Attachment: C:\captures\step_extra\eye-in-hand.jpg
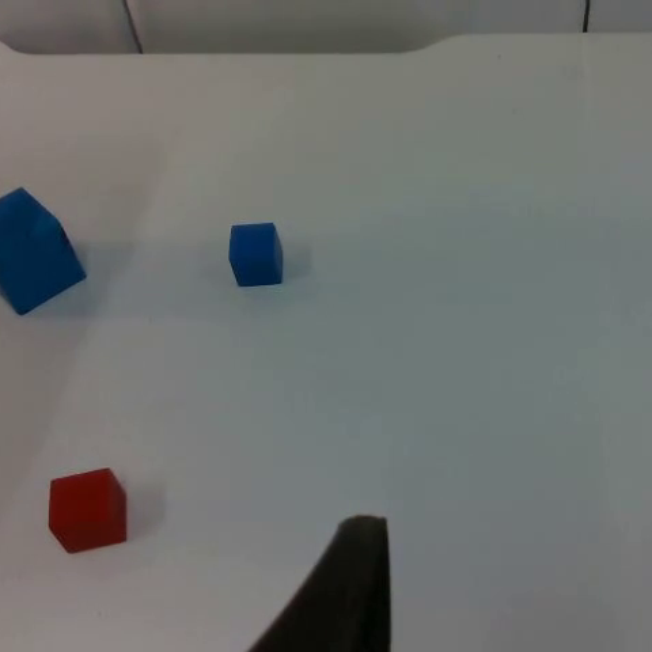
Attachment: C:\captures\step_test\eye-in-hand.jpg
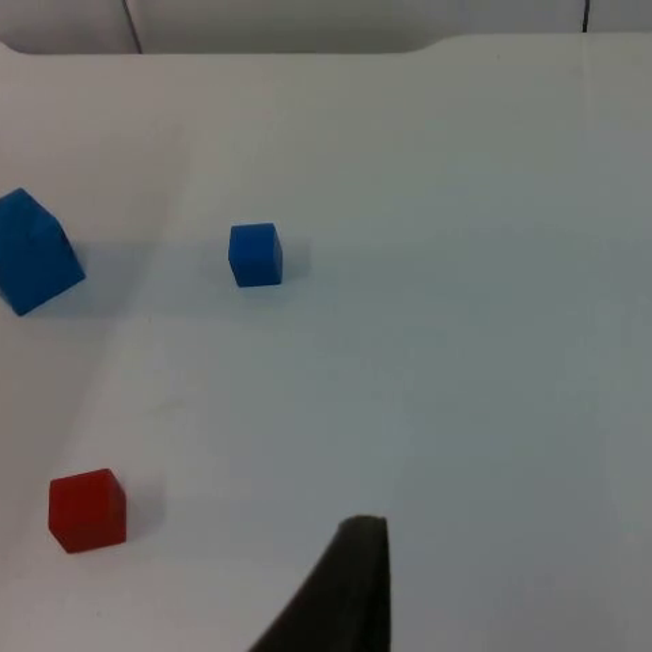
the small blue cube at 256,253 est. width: 1.3 inches
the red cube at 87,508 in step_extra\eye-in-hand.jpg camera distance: 16.2 inches
